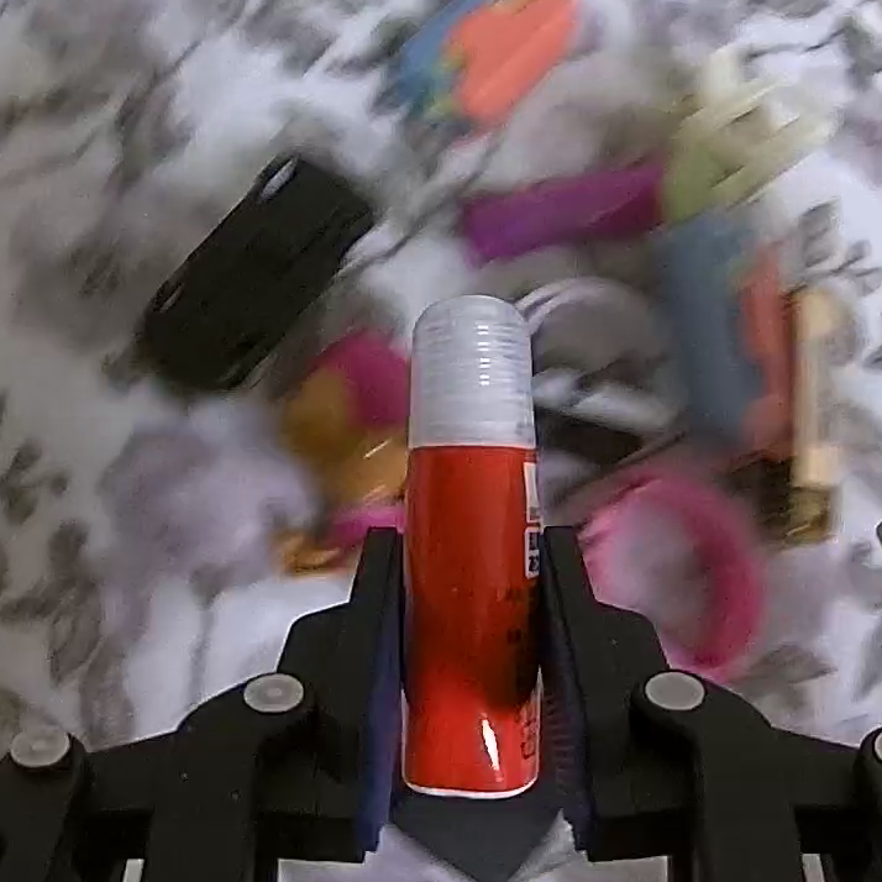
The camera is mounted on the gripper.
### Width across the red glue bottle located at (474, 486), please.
1.9 cm

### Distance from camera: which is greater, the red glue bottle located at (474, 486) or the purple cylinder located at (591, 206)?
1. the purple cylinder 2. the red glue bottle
1

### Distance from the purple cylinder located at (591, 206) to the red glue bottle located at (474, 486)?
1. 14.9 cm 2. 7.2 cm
1

